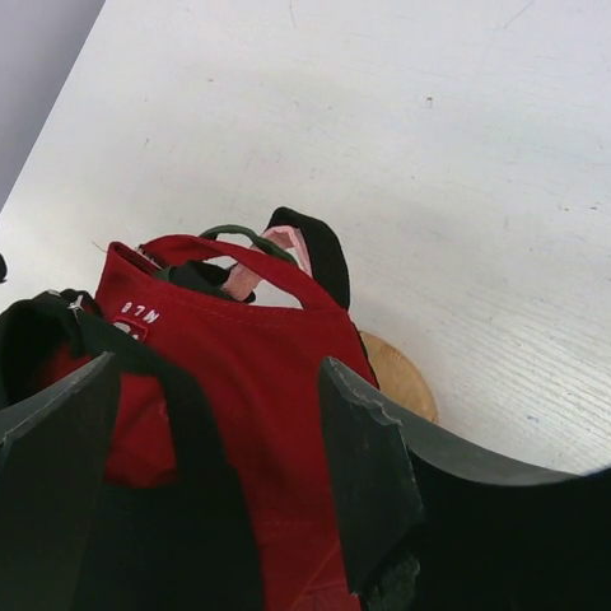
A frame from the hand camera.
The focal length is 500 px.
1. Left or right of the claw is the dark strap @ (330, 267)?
right
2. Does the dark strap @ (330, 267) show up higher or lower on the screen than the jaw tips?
Higher.
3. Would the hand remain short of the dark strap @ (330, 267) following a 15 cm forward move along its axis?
No.
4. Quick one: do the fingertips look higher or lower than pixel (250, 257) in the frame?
Lower.
